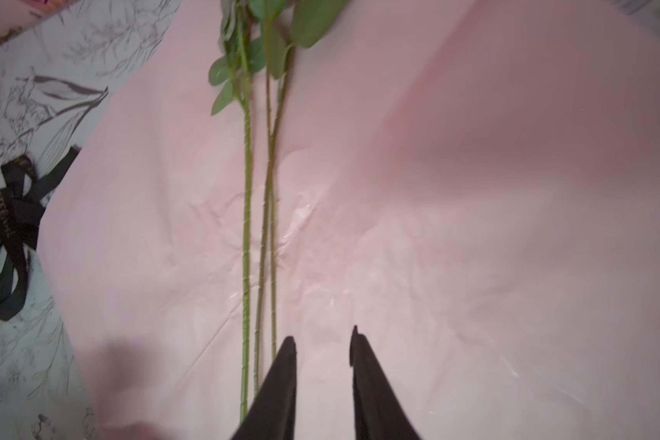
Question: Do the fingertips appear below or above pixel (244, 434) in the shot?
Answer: In the shot, the fingertips are above pixel (244, 434).

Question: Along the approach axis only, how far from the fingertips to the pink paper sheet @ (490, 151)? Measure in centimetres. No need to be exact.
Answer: The approach depth from the fingertips to the pink paper sheet @ (490, 151) is about 11 cm.

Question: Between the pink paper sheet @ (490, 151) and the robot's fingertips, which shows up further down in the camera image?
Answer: In the camera image, the robot's fingertips appear further down.

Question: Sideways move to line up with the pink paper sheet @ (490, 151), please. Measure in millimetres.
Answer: To line the gripper up with the pink paper sheet @ (490, 151), it needs to move 118 mm right.

